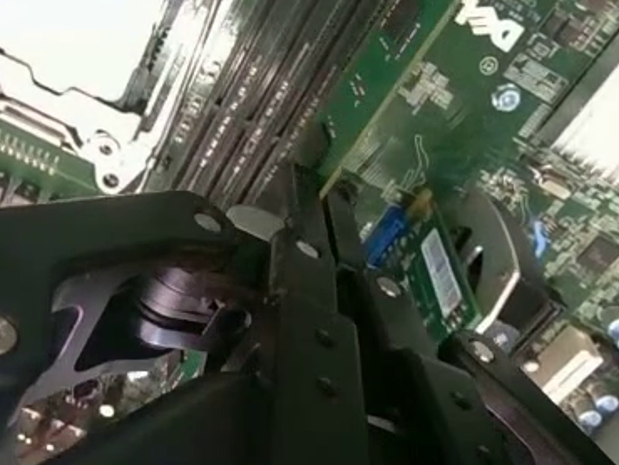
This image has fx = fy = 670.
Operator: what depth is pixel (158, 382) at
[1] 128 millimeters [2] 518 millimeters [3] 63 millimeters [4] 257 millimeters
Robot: 4
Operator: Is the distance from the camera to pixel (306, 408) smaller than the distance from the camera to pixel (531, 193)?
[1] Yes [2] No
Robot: 1
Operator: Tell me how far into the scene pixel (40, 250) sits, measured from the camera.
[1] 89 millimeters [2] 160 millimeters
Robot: 1
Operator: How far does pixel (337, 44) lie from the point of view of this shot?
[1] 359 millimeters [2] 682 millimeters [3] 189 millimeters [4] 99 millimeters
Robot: 3
